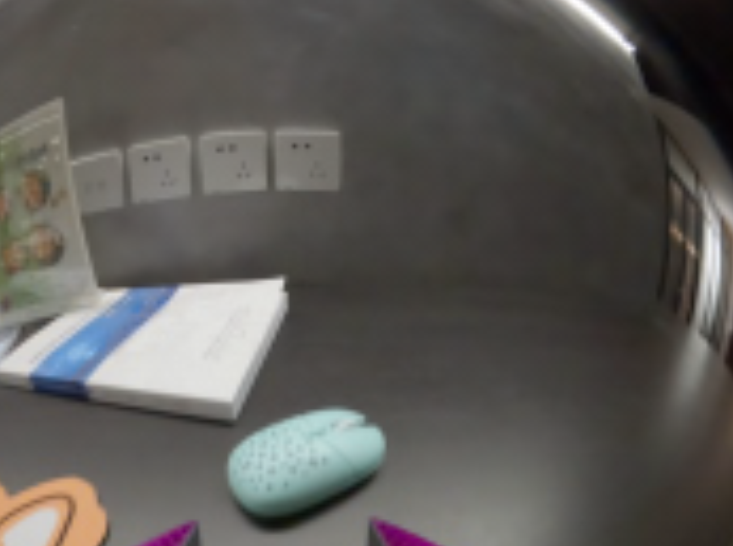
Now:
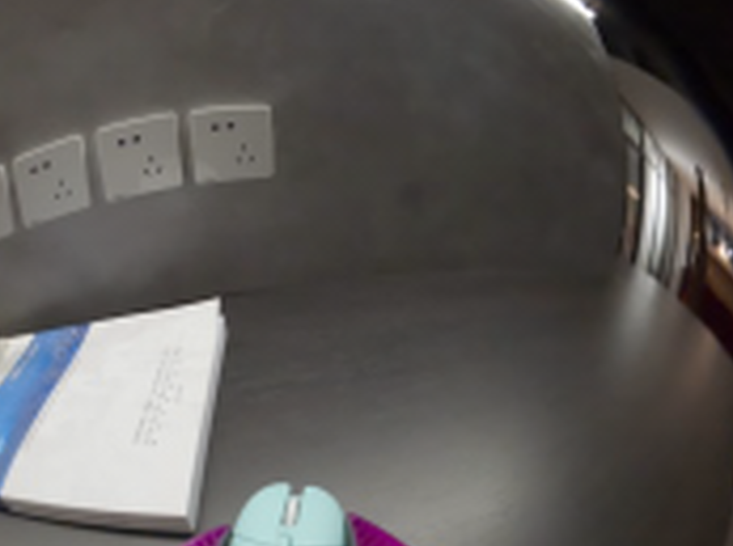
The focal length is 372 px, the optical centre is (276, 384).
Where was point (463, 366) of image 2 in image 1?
[477, 354]
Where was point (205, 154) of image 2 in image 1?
[285, 167]
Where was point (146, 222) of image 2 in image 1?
[234, 215]
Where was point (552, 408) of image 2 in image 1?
[550, 395]
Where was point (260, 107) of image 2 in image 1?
[332, 133]
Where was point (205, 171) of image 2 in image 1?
[284, 180]
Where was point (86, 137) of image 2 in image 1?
[191, 141]
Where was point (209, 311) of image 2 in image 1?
[275, 287]
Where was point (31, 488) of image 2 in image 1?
[115, 379]
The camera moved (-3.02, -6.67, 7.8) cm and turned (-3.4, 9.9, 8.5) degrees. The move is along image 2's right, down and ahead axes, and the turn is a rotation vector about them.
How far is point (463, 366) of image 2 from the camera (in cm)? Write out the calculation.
Match in image 1: (477, 354)
Lens distortion: too large to triangulate
Depth by eye ≈ 32.2 cm
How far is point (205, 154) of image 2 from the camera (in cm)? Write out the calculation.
Match in image 1: (285, 167)
Lens distortion: too large to triangulate
Depth by eye ≈ 34.0 cm
